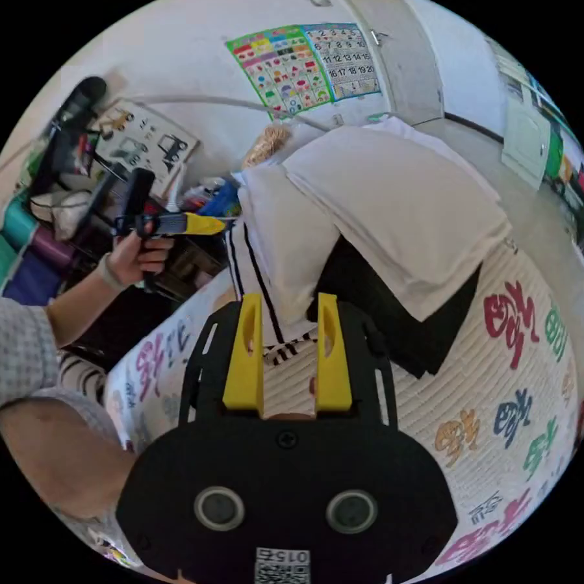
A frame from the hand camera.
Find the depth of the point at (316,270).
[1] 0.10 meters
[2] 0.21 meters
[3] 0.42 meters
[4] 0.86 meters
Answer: [2] 0.21 meters
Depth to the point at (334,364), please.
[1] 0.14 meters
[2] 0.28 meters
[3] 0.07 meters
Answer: [3] 0.07 meters
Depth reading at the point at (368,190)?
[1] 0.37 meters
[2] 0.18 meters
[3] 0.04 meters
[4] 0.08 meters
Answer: [2] 0.18 meters
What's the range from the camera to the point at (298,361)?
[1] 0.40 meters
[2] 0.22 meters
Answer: [2] 0.22 meters
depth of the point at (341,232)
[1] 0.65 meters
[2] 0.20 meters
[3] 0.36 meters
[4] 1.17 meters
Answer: [2] 0.20 meters
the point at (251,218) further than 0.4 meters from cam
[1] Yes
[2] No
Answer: [2] No
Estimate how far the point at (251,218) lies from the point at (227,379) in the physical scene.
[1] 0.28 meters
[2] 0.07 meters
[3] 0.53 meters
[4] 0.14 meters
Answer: [1] 0.28 meters
